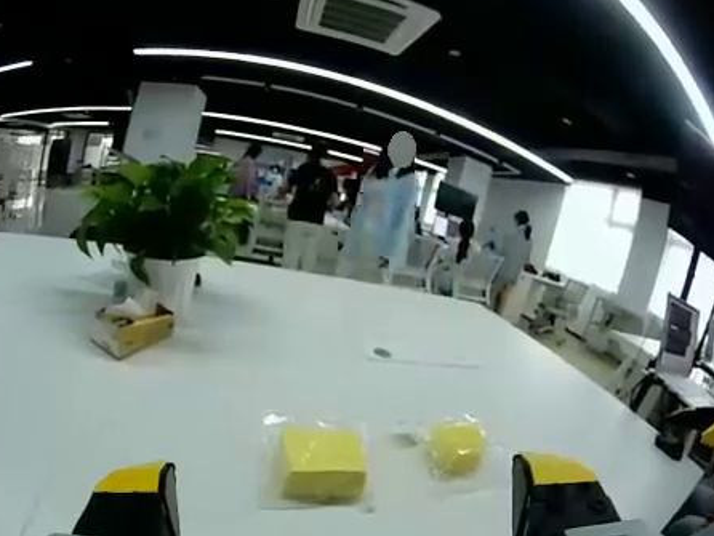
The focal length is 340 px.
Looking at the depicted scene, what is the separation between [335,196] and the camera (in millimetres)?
3129

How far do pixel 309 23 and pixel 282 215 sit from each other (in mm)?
1818

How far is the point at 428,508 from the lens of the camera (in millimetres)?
306

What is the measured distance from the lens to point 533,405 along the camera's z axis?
1.989 feet

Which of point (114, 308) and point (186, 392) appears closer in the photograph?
point (186, 392)

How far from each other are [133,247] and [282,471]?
0.459 metres

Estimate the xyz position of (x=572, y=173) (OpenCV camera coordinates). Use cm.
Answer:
(379.4, -177.5, 498.4)

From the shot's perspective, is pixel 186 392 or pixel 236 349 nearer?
pixel 186 392

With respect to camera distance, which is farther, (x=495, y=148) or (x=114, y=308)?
(x=495, y=148)

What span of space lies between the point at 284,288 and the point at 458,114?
4.331 metres

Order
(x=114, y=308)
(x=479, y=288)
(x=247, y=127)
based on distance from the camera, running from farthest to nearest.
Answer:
(x=247, y=127) > (x=479, y=288) > (x=114, y=308)

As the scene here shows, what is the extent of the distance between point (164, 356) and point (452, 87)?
432.6 centimetres

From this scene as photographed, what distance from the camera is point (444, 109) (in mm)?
4221

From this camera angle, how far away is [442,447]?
15.05 inches

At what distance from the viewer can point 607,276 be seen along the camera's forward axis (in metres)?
4.221

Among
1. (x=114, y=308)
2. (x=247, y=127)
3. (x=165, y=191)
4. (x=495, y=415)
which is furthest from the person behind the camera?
(x=247, y=127)

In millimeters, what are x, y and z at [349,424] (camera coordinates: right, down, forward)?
(-9, 218, 438)

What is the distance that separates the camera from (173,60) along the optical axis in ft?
12.410

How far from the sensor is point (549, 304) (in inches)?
174.62

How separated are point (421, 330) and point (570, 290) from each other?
460.9 centimetres

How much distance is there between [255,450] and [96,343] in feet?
1.118

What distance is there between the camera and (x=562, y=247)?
5.146 m

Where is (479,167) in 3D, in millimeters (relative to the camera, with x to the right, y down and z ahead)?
(2497, -2108, 6450)
